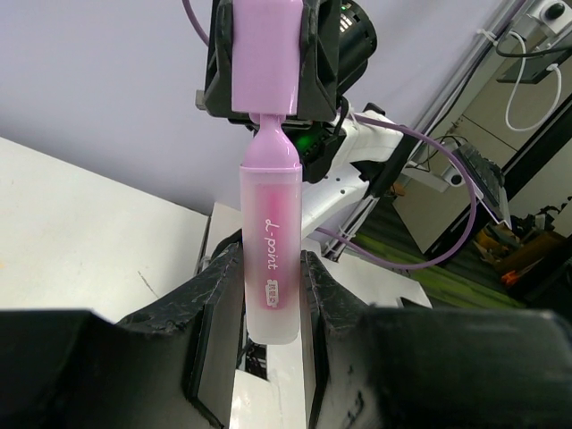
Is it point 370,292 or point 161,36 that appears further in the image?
point 370,292

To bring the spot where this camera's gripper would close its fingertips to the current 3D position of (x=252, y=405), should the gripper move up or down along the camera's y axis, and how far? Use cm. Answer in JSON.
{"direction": "down", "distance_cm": 23.1}

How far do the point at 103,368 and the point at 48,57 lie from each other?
2.449 feet

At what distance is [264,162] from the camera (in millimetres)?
129

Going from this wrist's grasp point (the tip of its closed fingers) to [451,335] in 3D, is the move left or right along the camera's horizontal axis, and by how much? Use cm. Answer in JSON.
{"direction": "right", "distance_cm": 2.2}

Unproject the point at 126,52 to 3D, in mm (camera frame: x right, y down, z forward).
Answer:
(-278, -289, 607)

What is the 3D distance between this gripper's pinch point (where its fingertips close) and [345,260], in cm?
75.0

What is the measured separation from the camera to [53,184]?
604 mm

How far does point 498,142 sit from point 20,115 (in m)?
3.388

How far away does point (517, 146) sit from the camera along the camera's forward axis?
286.7cm

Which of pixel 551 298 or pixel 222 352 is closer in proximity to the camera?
pixel 222 352

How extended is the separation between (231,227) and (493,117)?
3.250 metres

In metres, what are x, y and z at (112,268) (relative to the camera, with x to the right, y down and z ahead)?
(-0.262, 0.077, 0.527)

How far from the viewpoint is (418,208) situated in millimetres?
3641

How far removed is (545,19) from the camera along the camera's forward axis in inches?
21.62

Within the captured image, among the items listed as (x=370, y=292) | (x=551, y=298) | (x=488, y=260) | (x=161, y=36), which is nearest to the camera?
(x=161, y=36)

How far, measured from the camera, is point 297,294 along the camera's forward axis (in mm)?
149

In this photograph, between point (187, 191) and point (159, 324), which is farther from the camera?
point (187, 191)

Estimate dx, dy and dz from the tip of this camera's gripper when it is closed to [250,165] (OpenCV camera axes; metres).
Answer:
(-0.007, -0.036, -0.018)

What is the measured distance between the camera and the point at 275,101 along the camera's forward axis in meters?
0.123

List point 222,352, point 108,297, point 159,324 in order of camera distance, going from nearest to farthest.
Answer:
1. point 159,324
2. point 222,352
3. point 108,297

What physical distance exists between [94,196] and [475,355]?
70.1 cm

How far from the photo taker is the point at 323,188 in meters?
0.522

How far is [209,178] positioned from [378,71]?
394 mm

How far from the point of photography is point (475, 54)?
614 millimetres

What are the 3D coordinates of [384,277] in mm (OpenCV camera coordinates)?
(255, 155, 906)

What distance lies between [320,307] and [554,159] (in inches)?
149.76
